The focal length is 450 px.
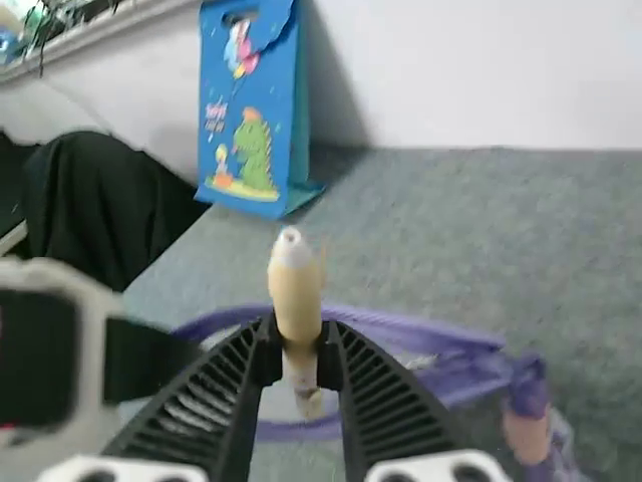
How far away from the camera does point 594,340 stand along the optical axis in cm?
29.6

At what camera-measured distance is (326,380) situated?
0.390ft

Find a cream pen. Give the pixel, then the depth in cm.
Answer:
(293, 276), 10.0 cm

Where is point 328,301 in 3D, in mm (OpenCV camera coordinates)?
(-2, 56, 421)

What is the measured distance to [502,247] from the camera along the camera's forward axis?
381 millimetres

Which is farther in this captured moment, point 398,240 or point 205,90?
point 205,90

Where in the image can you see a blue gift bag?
[252, 111]

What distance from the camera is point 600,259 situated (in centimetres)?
33.6

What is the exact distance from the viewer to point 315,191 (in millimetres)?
551

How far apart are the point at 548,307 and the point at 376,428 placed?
28.1 centimetres

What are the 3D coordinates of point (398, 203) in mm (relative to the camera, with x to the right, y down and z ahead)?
(72, -41, 479)

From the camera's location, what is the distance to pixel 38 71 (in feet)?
3.725

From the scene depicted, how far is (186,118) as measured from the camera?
2.808ft

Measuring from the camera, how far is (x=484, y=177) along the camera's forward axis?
453 mm

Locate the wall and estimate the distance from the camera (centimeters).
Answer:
(482, 70), 43.0 centimeters

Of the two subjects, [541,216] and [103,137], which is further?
[103,137]

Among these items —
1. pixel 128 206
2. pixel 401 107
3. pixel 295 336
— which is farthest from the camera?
pixel 128 206

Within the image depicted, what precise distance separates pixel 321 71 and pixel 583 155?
0.306 m

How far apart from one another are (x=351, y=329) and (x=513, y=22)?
36.5cm

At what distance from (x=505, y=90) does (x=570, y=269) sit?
0.616 feet
